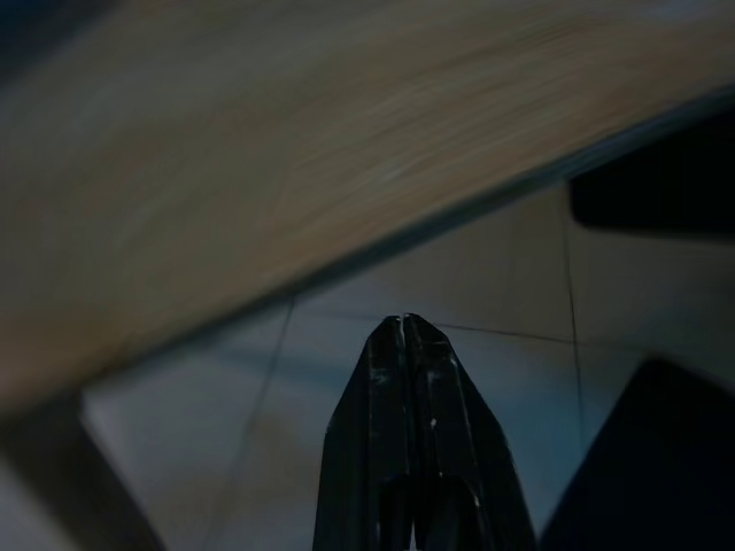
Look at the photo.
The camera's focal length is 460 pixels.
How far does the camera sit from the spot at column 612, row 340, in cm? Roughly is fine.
The camera is 93 cm from the spot at column 612, row 340.

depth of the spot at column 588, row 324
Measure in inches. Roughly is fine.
37 in from the camera.

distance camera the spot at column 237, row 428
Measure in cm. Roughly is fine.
Estimated at 91 cm.

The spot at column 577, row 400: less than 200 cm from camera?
Yep.

